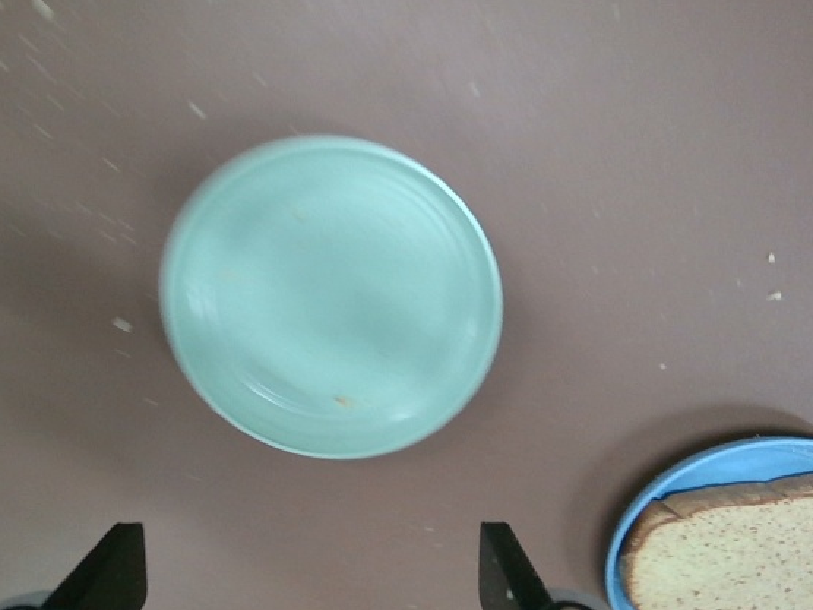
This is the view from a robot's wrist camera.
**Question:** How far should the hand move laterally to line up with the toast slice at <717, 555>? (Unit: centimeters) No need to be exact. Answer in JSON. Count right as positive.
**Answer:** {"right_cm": 26}

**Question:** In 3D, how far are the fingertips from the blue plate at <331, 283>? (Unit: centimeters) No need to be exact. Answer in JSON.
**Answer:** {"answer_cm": 20}

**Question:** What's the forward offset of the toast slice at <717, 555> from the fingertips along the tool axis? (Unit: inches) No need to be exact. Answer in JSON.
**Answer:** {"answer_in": 8}

